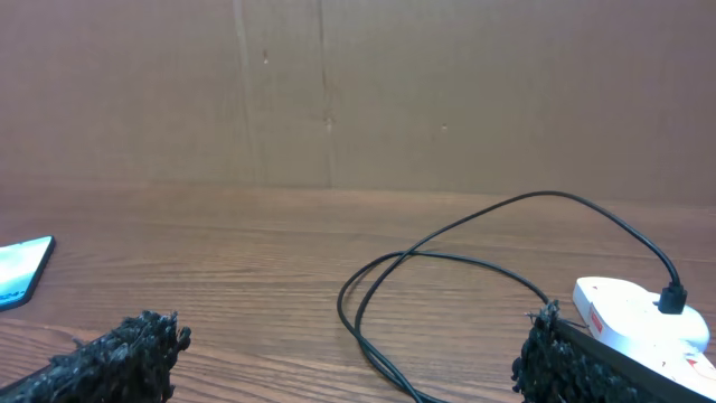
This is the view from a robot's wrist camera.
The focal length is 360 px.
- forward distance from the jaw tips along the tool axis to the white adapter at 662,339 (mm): 119
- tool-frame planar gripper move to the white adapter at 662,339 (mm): right 215, down 123
